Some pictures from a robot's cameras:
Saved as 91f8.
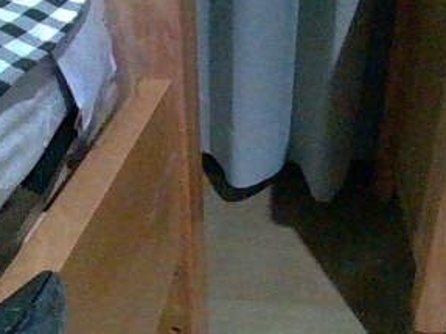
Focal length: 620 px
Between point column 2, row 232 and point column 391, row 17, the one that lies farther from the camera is point column 391, row 17.
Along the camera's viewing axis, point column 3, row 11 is 304 millimeters out.
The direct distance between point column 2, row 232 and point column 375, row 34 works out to 711 millimeters.
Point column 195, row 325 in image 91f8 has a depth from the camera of 592 millimeters.
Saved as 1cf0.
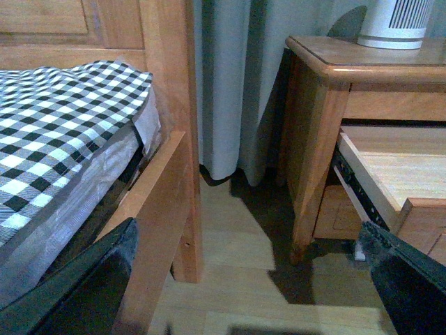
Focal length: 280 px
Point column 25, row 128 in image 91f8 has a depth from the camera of 291 millimeters.
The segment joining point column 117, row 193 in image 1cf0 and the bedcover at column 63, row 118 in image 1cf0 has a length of 87 millimeters.
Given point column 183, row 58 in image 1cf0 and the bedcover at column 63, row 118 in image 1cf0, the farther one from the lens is point column 183, row 58 in image 1cf0.
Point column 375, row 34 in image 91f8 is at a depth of 881 millimeters.
